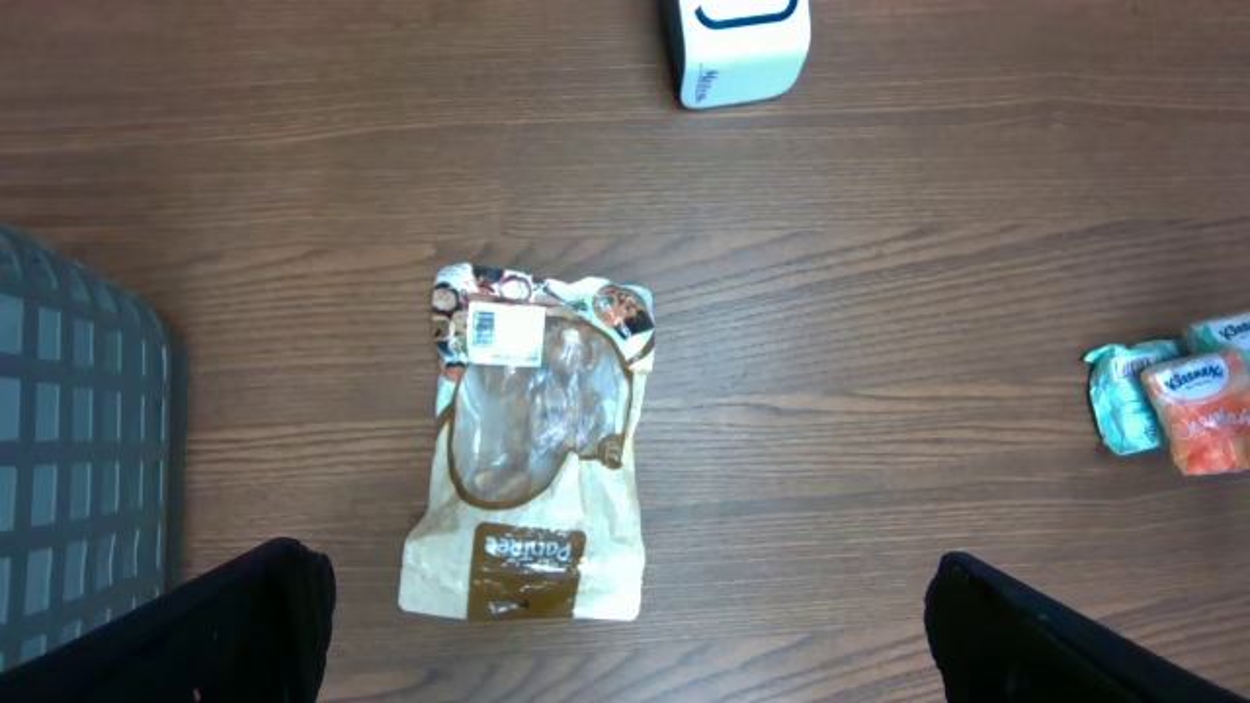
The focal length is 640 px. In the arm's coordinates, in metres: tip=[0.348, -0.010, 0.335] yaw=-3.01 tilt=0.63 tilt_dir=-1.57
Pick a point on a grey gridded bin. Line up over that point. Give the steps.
Grey gridded bin: pixel (92, 370)
Spot straight below the gripper: (581, 486)
Gap right in the picture ≈ -0.249 m
Gap up in the picture ≈ 0.059 m
Picture right, in the arm's axes = (cos(yaw), sin(yaw)) = (cos(-3.01), sin(-3.01)) = (-0.991, -0.131)
Picture up, in the arm's axes = (-sin(yaw), cos(yaw)) = (0.131, -0.991)
Move = gap right × picture right + gap up × picture up = -0.249 × (-0.991, -0.131) + 0.059 × (0.131, -0.991) = (0.254, -0.026) m
Goal = tip + move = (0.348, -0.010) + (0.254, -0.026) = (0.602, -0.036) m
Distance to move = √(0.254² + (-0.026)²) = 0.255 m
Lined up to begin with (within 0.02 m)? 0.255 ≥ 0.02, so no
